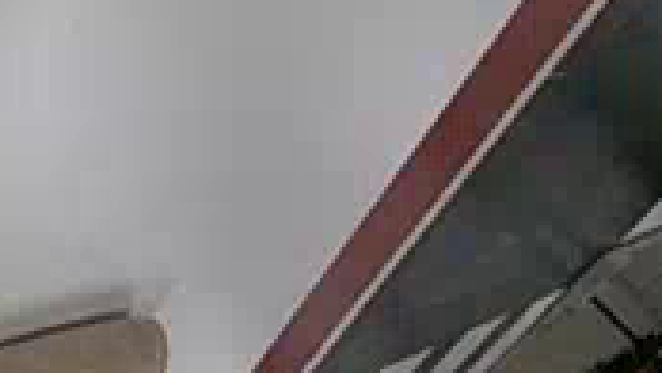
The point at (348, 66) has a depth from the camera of 44cm.
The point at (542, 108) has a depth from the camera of 331cm.
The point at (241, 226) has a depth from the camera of 49cm.
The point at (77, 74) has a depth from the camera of 31cm.
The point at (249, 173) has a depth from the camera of 45cm.
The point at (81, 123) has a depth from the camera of 33cm.
